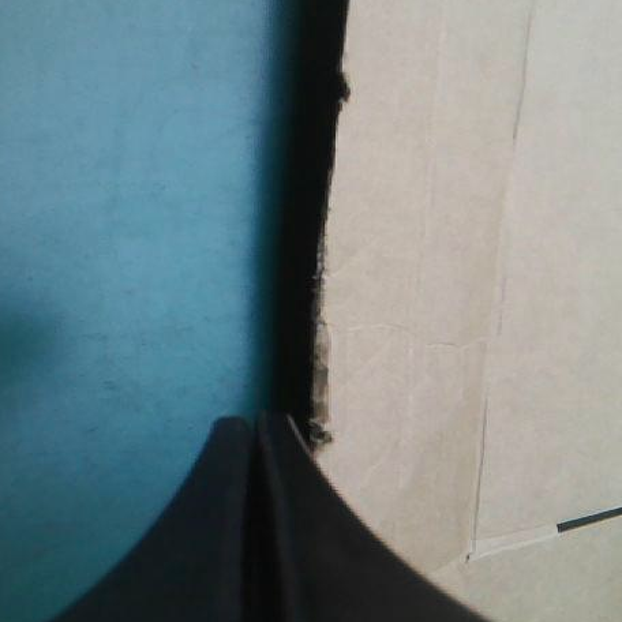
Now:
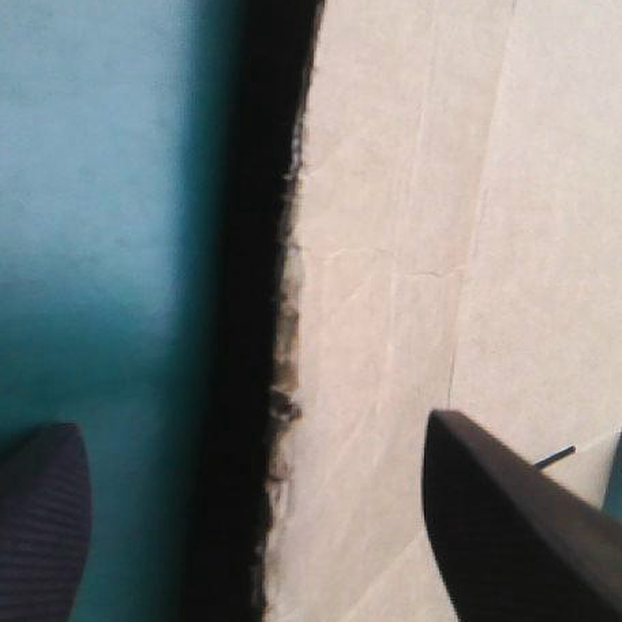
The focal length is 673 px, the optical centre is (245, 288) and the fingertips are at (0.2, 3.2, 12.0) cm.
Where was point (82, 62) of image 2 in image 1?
[183, 212]
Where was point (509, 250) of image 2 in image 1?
[534, 326]
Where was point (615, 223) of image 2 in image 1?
out of view
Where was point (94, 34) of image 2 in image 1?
[189, 195]
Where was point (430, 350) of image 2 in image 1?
[451, 404]
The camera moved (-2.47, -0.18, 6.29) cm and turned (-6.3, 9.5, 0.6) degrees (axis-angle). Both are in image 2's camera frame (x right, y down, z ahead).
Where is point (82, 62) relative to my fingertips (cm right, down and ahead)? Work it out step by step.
Same point in image 1: (183, 212)
Lens distortion: small
Without the rotation = (183, 212) rotated by (6.3, -9.5, -0.6) degrees = (64, 133)
Parallax in y = 133 - 62 = 71 px
Pixels from centre = 133 - 288 = -155 px
Depth = (focal length * move down - pixels from centre * move ahead) / parallax = (673 * (-0.18) - (-155) * 6.29) / 71 = (-121.14 - (-974.95)) / 71 = 853.81 / 71 = 12.0 cm
Right of the camera = (x - centre x) * depth / focal length = (82 - 245) * 12.0 / 673 = -2.9 cm
Down from the camera = (y - centre y) * depth / focal length = (62 - 288) * 12.0 / 673 = -4.0 cm
From the fingertips = (right, down, depth) - fingertips = (-2.9, -4.0, 12.0) - (0.2, 3.2, 12.0) = (-3.1, -7.2, 0.0) cm
If I closed now, would that point be between the fingertips? no
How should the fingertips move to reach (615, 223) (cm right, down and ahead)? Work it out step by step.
Same point in image 1: out of view, so can't triangulate
Depth by eye ~ 28.3 cm
Right of the camera ~ 15.4 cm
Down from the camera ~ -2.7 cm
From the fingertips = (right, down, depth) - fingertips = (15.4, -2.7, 28.3) - (0.2, 3.2, 12.0) = (15.2, -5.9, 16.3) cm
If I closed now, would that point be between the fingertips? no
